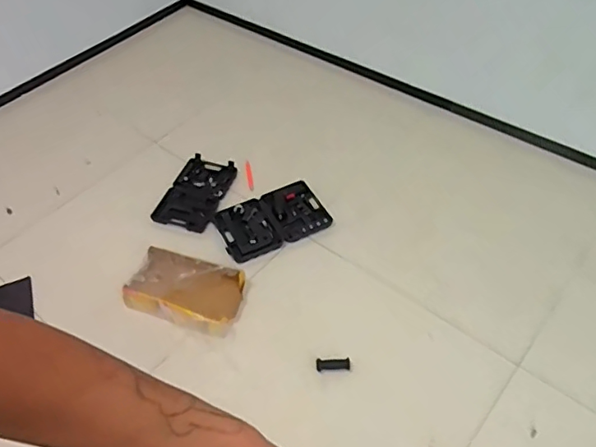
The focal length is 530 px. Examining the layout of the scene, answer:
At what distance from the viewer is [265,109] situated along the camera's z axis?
85.79 inches

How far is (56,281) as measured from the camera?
5.660 ft

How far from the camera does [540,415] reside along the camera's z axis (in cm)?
144.0

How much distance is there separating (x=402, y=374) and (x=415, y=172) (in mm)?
872

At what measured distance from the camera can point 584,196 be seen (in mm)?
1953

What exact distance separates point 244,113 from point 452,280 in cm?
104.6

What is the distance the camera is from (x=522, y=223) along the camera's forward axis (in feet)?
6.21

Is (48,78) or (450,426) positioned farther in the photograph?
(48,78)

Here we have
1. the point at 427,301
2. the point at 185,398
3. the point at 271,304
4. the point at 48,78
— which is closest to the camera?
the point at 185,398

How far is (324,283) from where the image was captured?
1.68 metres

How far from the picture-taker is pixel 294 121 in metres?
2.18

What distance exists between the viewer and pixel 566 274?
1.72m

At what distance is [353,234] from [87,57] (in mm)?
1587

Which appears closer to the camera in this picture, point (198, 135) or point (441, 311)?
point (441, 311)

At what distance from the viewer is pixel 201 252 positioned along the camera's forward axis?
180.0cm

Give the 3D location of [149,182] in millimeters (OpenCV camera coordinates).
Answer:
(-576, -158, 2028)

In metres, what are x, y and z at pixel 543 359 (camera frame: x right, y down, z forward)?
(0.706, 0.392, 1.565)

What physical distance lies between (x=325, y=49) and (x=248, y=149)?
81.4 centimetres

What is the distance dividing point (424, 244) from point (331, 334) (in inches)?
22.96

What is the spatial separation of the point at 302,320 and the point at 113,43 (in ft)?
5.84

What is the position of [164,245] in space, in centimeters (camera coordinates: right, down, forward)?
(-46.8, 7.6, 183.1)

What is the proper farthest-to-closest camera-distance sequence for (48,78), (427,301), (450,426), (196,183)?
(48,78)
(196,183)
(427,301)
(450,426)

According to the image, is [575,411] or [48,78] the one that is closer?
[575,411]
